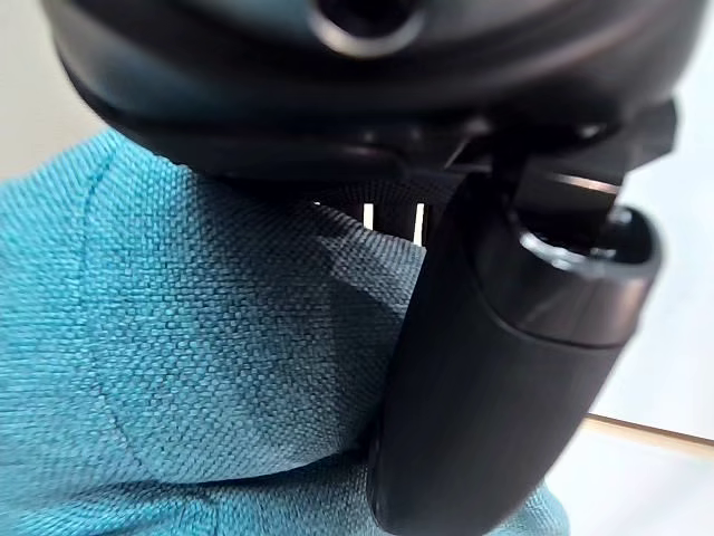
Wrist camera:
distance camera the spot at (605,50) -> I'd say 41 mm.
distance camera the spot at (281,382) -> I'd say 62 mm.
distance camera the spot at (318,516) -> I'd say 77 mm.
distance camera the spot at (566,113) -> I'd say 48 mm.
